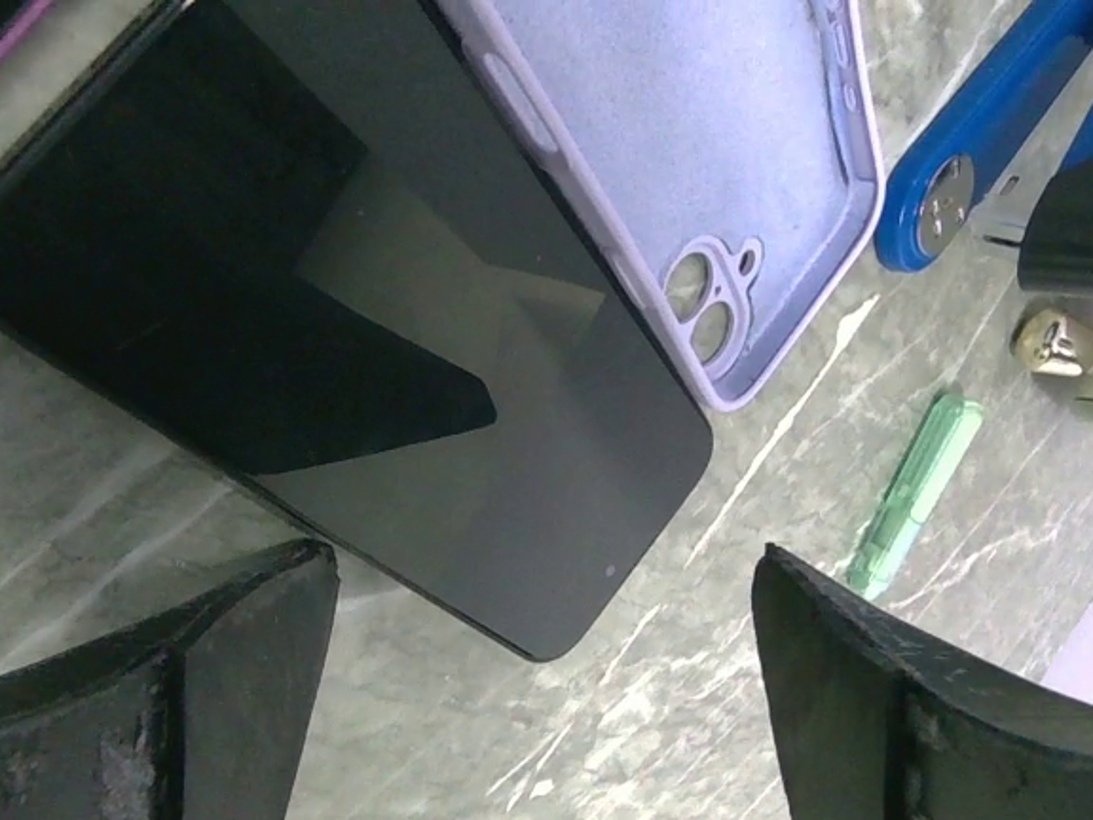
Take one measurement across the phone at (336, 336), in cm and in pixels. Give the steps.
Real size ≈ 7.4 cm
Edge pixels: (242, 484), (489, 100)
Apparent size = sqrt((489 - 242)^2 + (484 - 100)^2) = 457 px
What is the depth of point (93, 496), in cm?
12.1
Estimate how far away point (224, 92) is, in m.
0.11
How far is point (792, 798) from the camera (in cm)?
12.1
